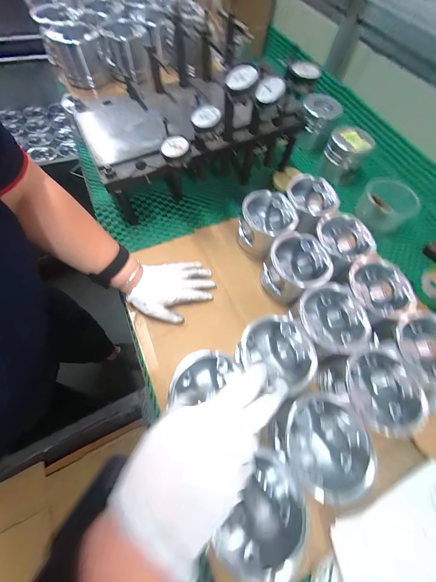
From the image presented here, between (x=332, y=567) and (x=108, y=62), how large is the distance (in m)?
1.130

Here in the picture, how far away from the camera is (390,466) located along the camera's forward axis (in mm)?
348

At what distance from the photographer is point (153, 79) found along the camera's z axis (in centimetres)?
55.6

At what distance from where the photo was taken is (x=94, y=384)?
1.125 m

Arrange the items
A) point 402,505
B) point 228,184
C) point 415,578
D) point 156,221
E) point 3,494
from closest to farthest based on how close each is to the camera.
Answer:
point 415,578, point 402,505, point 156,221, point 228,184, point 3,494

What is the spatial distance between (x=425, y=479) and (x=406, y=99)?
118.2 centimetres

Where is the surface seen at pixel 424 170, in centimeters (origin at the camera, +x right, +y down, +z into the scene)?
(59.9, -34.8, 62.2)

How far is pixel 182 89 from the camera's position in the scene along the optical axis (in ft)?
1.797

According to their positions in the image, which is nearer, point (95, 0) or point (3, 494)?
point (95, 0)

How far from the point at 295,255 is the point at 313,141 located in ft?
1.533

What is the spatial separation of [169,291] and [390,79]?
42.37 inches

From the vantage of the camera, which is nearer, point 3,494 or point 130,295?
point 130,295

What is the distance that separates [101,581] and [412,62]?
132.9 cm

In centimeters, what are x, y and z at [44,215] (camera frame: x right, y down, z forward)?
(-24.1, -10.4, 29.7)

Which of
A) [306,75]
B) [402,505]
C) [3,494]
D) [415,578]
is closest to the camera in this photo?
[415,578]

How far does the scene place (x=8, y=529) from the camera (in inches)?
26.18

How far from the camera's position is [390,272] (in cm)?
40.8

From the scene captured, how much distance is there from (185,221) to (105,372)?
3.299ft

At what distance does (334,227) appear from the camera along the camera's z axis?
0.468 meters

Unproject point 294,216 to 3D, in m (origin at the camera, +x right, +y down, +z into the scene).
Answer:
(0.158, -0.153, 0.443)

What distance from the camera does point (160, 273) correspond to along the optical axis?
0.442 metres

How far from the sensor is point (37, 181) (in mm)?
281
